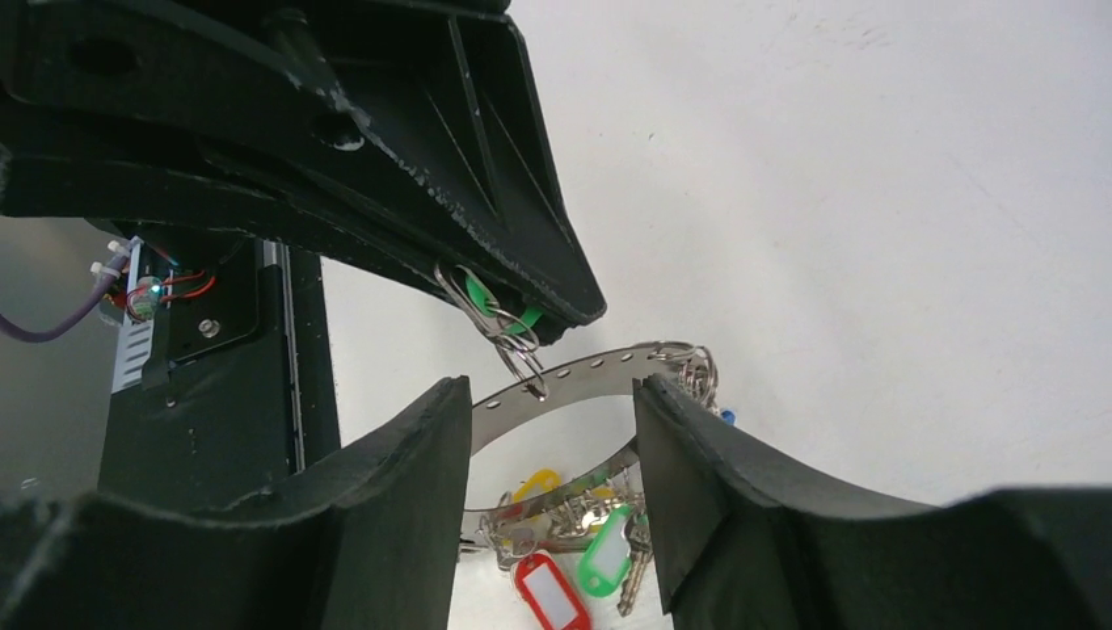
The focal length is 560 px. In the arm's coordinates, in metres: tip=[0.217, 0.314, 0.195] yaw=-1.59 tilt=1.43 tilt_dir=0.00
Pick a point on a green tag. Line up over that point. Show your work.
Green tag: pixel (603, 565)
Where the gripper would land: (602, 512)
Gap right in the image ≈ -0.001 m
Gap up in the image ≈ -0.024 m
Image right, in the arm's axes = (cos(yaw), sin(yaw)) = (cos(-1.59), sin(-1.59)) = (-0.019, -1.000)
Image up, in the arm's axes = (-sin(yaw), cos(yaw)) = (1.000, -0.019)
Move = gap right × image right + gap up × image up = -0.001 × (-0.019, -1.000) + (-0.024) × (1.000, -0.019) = (-0.024, 0.001) m
Target = tip + move = (0.217, 0.314) + (-0.024, 0.001) = (0.193, 0.315) m
Length of the move = √((-0.024)² + 0.001²) = 0.024 m
Lined up to begin with (within 0.02 m)? 0.024 ≥ 0.02, so no
